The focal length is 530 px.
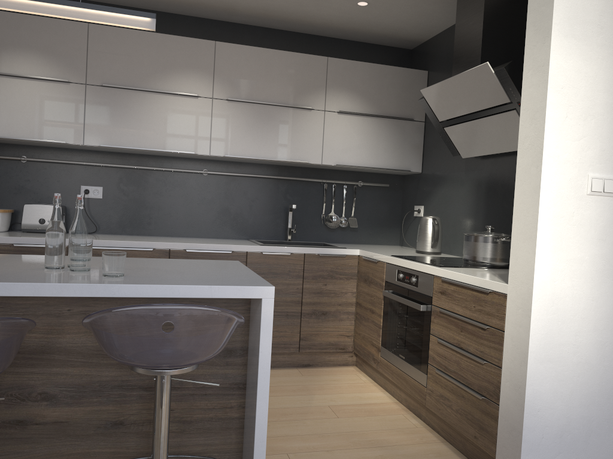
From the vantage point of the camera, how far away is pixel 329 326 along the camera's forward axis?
3.73m

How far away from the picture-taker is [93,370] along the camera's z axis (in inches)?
70.8

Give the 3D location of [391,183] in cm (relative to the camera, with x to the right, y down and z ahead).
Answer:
(72, -38, 445)

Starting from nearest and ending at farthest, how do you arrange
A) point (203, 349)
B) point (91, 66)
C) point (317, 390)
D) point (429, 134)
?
point (203, 349) → point (317, 390) → point (91, 66) → point (429, 134)

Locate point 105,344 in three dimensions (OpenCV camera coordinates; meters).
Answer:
(-0.56, 0.32, 1.49)

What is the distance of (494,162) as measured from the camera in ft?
10.8

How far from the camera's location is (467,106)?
3090 millimetres

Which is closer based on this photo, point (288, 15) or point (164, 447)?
point (164, 447)

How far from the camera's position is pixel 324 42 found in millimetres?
4231

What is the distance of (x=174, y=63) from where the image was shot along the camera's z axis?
362 cm

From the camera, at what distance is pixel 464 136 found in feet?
10.9

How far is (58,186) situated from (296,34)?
2.12 metres

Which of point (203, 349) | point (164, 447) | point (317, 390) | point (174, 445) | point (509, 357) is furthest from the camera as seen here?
point (317, 390)

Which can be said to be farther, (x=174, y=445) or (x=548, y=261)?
(x=548, y=261)

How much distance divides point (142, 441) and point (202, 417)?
0.21 m

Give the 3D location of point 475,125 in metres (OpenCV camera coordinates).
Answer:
(1.00, -0.62, 3.15)

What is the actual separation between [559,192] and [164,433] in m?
1.65

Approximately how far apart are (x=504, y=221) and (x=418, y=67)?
1.74 metres

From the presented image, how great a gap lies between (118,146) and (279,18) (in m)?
1.50

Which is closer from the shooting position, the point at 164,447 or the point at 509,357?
the point at 164,447

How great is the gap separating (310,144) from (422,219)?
0.98 meters

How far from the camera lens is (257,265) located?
3562mm

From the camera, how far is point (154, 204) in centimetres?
394
